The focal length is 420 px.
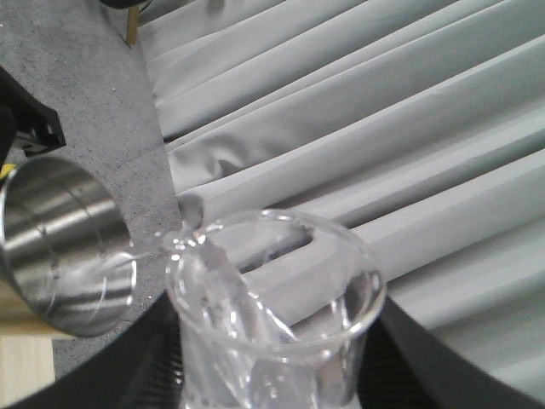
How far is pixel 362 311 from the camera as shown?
99mm

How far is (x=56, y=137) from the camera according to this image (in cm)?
18.8

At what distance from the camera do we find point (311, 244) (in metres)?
0.11

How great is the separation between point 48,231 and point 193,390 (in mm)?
55

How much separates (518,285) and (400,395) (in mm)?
521

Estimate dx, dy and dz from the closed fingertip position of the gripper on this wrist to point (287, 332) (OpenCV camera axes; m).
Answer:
(0.003, 0.007, 0.002)

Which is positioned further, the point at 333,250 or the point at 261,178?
the point at 261,178

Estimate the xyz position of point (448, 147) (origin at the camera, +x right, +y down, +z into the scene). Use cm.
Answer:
(26.3, -7.2, 63.9)

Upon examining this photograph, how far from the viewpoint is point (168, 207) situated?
2.277ft

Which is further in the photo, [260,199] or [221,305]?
[260,199]

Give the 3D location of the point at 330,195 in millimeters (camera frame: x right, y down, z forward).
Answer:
(89, 0, 673)

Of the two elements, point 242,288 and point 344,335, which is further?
point 242,288

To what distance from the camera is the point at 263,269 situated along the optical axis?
4.58 inches

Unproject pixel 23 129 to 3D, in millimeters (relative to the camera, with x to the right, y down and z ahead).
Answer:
(-108, -28, 180)

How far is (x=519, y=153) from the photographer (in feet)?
1.88

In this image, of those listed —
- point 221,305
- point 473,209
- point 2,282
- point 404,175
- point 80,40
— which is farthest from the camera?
point 80,40

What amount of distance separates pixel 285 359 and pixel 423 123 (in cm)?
62.4

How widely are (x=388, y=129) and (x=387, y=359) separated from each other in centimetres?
59.4

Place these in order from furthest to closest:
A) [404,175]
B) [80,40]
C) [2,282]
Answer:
[80,40], [404,175], [2,282]

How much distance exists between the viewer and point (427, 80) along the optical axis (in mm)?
696

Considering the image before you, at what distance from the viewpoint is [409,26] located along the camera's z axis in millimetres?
679

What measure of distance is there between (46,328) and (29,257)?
0.03 metres

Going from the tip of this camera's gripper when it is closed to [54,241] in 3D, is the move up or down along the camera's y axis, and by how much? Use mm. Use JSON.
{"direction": "up", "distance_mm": 20}

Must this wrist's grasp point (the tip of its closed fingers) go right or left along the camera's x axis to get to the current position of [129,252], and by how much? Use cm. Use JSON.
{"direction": "left", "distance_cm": 4.1}

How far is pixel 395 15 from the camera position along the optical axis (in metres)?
0.71

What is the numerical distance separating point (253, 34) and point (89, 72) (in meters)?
0.31

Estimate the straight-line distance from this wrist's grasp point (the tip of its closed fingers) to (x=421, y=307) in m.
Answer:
0.49
